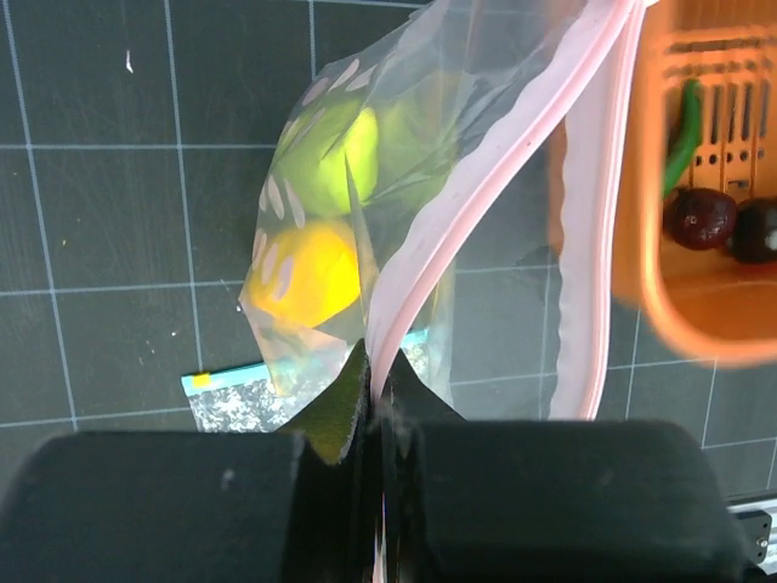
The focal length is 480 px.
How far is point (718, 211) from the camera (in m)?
0.400
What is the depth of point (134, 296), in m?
0.377
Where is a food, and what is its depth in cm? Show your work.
Position in the image: (699, 219)
Endpoints: (700, 188), (700, 249)
Size in the image = 249 - 188 = 61 px
True size ≈ 5.5 cm
Depth = focal length * true size / size in the image = 480 * 5.5 / 61 = 43.3 cm
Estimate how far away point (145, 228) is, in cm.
36.7
